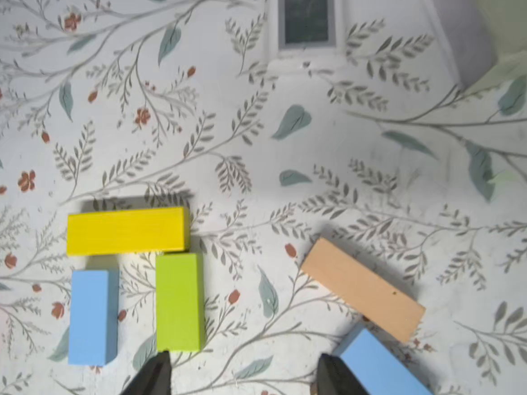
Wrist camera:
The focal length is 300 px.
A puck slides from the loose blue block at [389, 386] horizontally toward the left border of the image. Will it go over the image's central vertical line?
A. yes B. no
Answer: A
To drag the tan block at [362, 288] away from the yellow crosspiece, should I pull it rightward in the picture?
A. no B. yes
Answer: B
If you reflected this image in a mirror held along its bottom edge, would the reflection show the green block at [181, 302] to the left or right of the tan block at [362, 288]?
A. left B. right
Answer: A
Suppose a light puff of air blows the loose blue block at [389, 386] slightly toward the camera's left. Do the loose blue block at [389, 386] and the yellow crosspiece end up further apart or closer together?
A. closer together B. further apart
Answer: A
